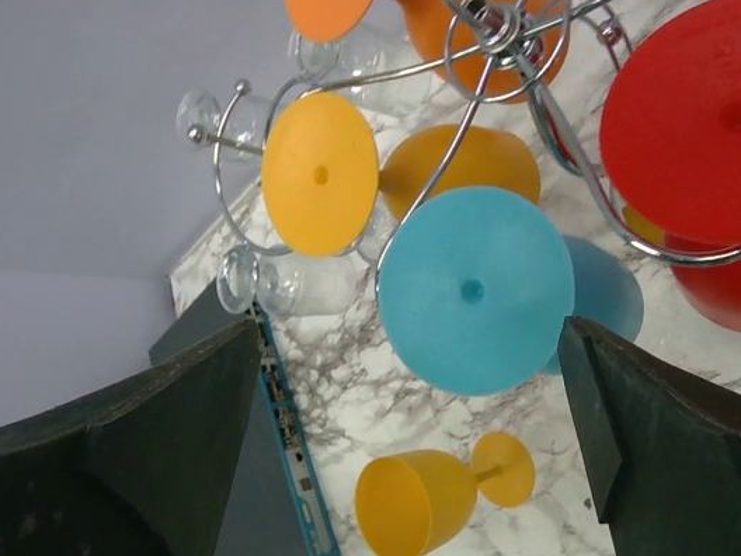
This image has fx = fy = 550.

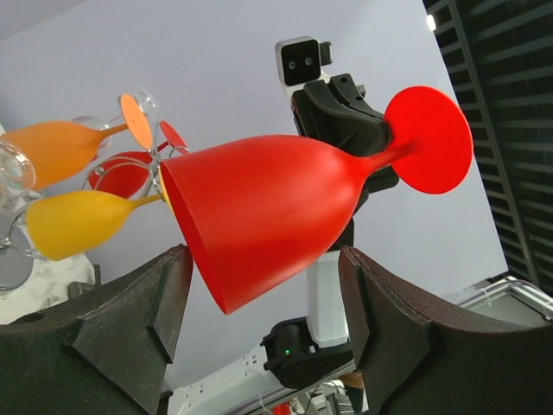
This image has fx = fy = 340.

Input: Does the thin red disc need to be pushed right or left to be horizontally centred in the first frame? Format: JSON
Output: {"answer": "left"}
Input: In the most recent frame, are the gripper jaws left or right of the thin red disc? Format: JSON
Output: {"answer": "left"}
